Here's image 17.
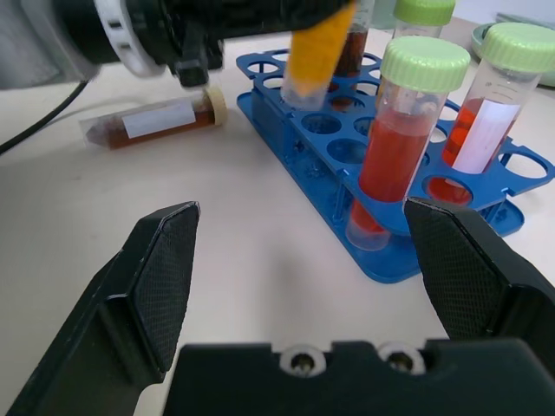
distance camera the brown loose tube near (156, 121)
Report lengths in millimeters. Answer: around 273 mm
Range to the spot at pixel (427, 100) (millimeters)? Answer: around 141 mm
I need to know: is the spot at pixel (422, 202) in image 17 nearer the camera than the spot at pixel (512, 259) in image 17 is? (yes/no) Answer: no
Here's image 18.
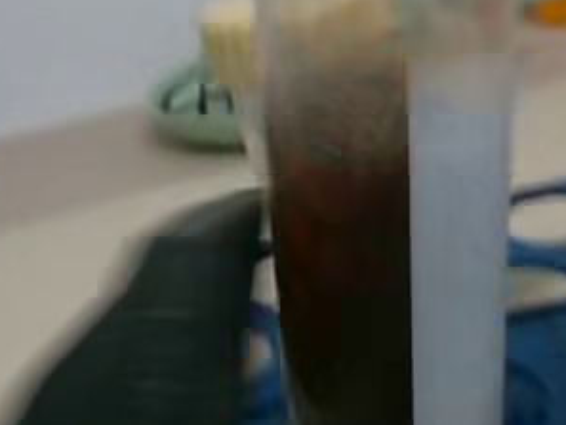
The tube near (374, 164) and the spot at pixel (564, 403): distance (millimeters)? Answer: around 83 mm
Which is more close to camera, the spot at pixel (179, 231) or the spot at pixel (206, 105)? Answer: the spot at pixel (179, 231)
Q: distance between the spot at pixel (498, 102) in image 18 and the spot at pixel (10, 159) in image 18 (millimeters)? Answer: around 482 mm
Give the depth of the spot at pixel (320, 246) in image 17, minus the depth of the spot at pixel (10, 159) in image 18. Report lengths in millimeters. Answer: -305 mm
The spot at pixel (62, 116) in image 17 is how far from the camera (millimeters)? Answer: around 311 mm
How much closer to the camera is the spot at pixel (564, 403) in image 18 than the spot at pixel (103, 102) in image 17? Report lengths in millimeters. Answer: 196 mm
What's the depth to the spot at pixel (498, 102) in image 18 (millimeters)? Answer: around 77 mm
